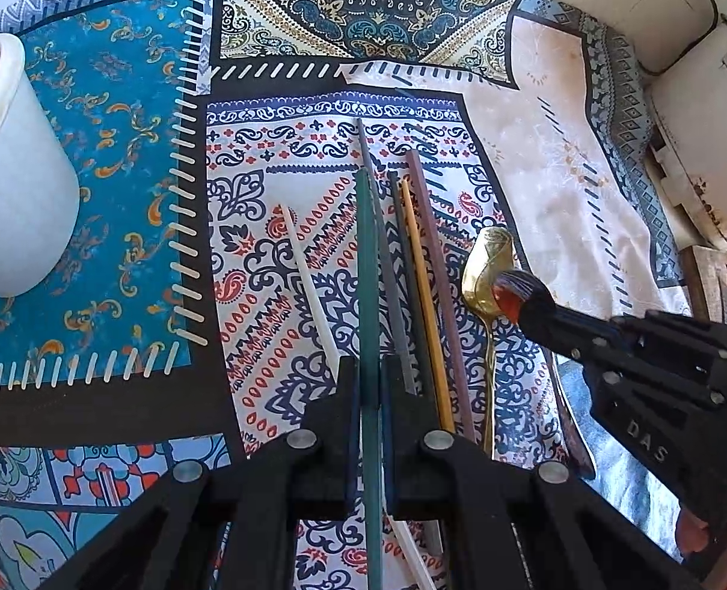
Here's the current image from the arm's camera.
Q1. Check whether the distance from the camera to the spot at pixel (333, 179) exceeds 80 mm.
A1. yes

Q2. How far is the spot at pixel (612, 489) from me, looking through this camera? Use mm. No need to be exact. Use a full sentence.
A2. The distance from the camera to the spot at pixel (612, 489) is 186 mm.

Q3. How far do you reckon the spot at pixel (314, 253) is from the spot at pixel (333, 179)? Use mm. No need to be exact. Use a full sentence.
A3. Measured in 3D, the distance from the spot at pixel (314, 253) to the spot at pixel (333, 179) is 44 mm.

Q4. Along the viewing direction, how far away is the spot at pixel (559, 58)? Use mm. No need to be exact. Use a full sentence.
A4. The spot at pixel (559, 58) is at a depth of 262 mm.

